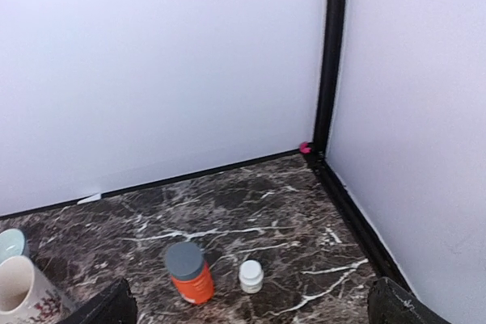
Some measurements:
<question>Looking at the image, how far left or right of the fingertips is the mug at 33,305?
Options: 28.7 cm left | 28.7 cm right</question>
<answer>28.7 cm left</answer>
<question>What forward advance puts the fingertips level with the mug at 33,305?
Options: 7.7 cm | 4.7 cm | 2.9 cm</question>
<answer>7.7 cm</answer>
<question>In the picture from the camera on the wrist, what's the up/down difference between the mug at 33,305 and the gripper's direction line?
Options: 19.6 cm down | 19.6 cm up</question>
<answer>19.6 cm down</answer>
